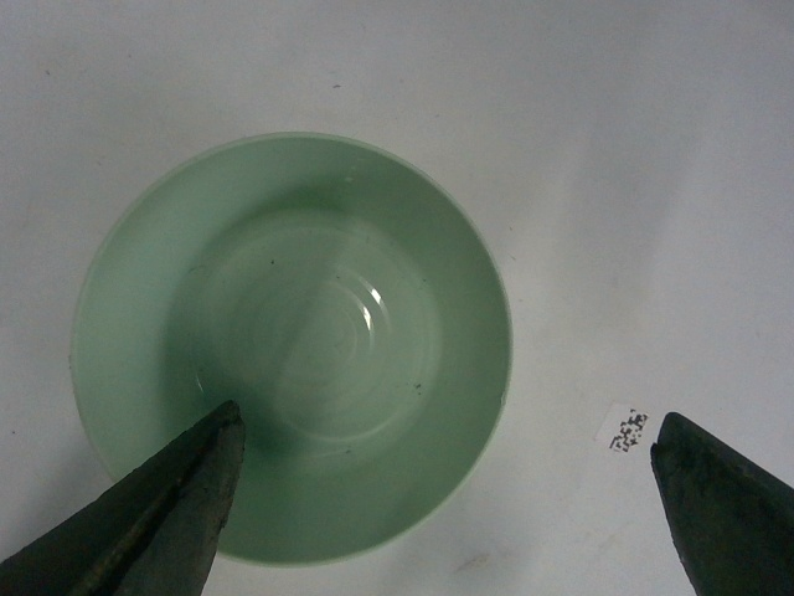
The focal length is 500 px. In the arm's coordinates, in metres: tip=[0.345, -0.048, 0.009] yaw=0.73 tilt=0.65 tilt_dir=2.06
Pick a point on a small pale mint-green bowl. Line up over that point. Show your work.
Small pale mint-green bowl: pixel (299, 337)
Spot straight below the gripper: (391, 392)
Gap right in the picture ≈ -0.034 m
Gap up in the picture ≈ 0.019 m
Picture right, in the arm's axes = (cos(yaw), sin(yaw)) = (cos(0.73), sin(0.73)) = (0.745, 0.667)
Picture up, in the arm's axes = (-sin(yaw), cos(yaw)) = (-0.667, 0.745)
Move = gap right × picture right + gap up × picture up = -0.034 × (0.745, 0.667) + 0.019 × (-0.667, 0.745) = (-0.038, -0.009) m
Target = tip + move = (0.345, -0.048) + (-0.038, -0.009) = (0.307, -0.057) m
Length of the move = √((-0.038)² + (-0.009)²) = 0.039 m
Lined up before the move (within 0.02 m)? 0.039 ≥ 0.02, so no
